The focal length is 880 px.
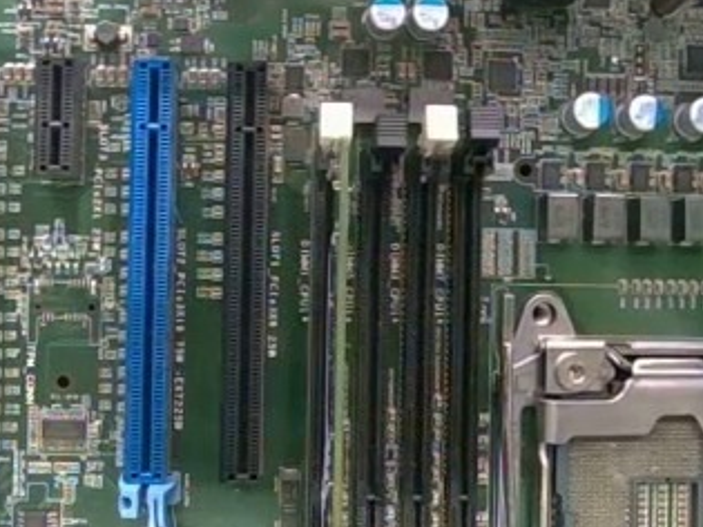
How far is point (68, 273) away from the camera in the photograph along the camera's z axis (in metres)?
0.192

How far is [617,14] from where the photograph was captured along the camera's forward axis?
0.681 feet

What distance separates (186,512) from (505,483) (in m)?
0.072

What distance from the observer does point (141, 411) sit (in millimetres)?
186

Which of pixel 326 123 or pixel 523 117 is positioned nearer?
pixel 326 123

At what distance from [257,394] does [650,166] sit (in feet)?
0.340

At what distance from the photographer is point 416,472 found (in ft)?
0.648

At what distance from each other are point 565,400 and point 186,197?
9.6cm

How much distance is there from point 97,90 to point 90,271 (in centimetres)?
4.1

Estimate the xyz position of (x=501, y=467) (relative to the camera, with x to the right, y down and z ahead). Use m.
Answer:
(0.033, 0.046, 0.199)

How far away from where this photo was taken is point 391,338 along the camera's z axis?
198mm

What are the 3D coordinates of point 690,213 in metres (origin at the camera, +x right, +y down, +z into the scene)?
(0.076, -0.011, 0.202)

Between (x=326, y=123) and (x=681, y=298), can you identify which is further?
(x=681, y=298)

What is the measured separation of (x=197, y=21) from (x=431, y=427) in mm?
105

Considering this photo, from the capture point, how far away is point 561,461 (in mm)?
200

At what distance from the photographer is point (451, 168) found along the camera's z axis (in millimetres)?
195

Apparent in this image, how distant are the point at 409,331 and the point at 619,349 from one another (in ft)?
0.156

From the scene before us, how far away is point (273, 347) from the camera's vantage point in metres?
0.196

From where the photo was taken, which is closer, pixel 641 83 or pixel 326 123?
pixel 326 123

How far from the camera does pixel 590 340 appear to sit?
202 mm

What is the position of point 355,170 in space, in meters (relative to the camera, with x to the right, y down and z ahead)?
(0.001, -0.020, 0.196)
